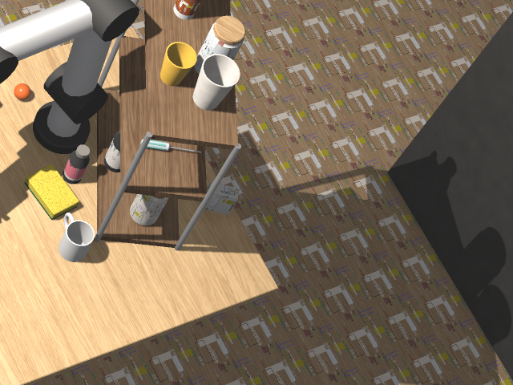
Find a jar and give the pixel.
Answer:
(222, 39)

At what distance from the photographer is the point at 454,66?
17.224 ft

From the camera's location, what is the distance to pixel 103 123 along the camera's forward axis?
3537mm

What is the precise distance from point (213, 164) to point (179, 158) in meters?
1.412

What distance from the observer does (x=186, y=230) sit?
11.059 ft

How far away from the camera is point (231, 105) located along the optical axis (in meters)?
3.121

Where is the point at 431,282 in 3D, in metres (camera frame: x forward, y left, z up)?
(4.743, -0.567, -0.292)

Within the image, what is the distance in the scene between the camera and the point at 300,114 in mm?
4913

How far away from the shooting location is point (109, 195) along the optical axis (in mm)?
3442

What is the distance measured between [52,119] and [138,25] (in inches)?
59.11

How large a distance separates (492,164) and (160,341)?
1132 mm

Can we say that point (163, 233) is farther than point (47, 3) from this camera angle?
No

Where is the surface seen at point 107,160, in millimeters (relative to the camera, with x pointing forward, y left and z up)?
(3463, 353, 75)

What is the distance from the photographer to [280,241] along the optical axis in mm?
4632

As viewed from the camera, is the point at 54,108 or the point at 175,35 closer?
the point at 175,35

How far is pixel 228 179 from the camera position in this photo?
4.687m

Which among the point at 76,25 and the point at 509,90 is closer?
the point at 76,25

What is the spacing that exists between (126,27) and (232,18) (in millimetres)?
233
